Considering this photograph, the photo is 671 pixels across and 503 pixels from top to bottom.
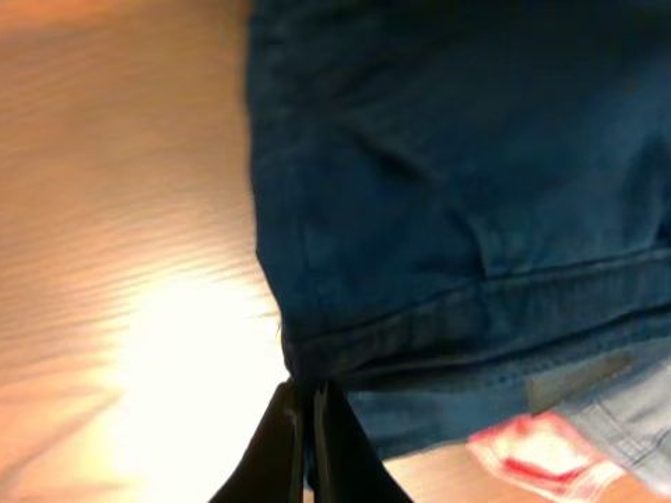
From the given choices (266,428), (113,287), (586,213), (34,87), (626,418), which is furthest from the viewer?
(626,418)

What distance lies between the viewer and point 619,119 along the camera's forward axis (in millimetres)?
240

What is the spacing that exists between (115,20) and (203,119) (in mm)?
57

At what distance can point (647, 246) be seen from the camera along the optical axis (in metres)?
0.258

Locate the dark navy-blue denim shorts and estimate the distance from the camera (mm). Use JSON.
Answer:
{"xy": [492, 166], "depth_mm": 239}

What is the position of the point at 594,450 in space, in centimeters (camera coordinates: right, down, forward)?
(15.6, 12.1, 28.4)

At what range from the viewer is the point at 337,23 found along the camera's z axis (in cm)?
21.1

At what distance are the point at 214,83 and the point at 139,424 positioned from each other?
190mm

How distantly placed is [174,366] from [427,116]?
188 mm

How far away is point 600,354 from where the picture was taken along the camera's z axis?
0.853 feet

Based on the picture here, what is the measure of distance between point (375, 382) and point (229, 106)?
15.7cm

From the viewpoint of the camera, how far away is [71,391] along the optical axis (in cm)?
23.9

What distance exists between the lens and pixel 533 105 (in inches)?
9.18

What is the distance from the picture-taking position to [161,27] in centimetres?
20.0

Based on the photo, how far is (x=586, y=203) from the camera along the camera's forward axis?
24.9 cm

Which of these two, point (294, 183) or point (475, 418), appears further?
point (475, 418)

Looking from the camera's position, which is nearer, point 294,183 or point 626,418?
point 294,183

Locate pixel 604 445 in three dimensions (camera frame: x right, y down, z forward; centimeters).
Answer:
(15.6, 11.3, 27.4)
